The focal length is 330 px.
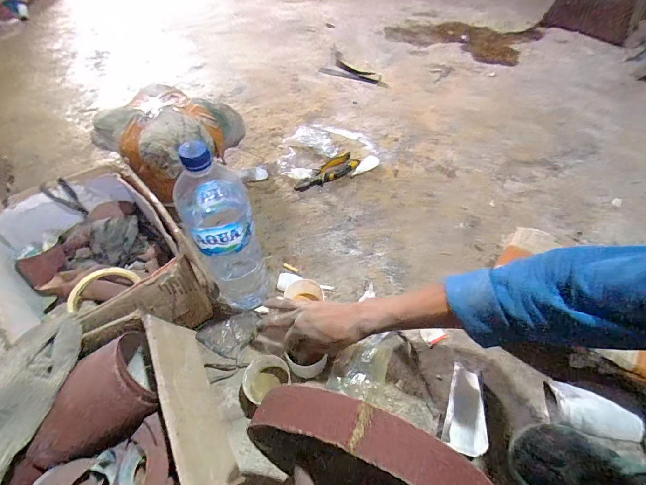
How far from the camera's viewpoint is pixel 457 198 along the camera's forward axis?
74.6 cm

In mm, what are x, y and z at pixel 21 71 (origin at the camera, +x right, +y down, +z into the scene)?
(-1049, -596, 1141)

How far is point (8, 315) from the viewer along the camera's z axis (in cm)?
39.9

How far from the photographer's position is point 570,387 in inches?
19.15

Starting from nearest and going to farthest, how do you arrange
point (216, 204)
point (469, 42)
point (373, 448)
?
1. point (373, 448)
2. point (216, 204)
3. point (469, 42)

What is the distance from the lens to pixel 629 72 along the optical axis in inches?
47.63

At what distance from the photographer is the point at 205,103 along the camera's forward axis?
66.2cm

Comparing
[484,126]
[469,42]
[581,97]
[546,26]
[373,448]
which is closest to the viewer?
[373,448]

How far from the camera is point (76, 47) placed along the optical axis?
127.9 centimetres

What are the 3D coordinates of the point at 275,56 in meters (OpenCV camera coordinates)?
(-0.169, -0.659, 1.163)

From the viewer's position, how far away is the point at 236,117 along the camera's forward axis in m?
0.733

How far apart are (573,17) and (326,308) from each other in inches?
75.42

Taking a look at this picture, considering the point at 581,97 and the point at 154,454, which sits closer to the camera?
the point at 154,454

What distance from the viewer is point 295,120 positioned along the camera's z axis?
3.064ft

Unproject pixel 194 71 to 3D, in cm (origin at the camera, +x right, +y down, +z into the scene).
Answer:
(-43.6, -58.1, 111.3)

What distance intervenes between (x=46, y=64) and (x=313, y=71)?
38.19 inches

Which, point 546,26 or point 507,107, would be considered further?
point 546,26

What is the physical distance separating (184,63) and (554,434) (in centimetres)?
136.3

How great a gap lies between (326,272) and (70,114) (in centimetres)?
96.4

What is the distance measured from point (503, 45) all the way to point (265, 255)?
4.506ft

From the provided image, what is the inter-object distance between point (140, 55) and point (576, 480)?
5.267 ft

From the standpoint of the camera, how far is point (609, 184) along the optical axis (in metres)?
0.802

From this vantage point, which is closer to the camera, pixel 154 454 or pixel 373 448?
pixel 373 448
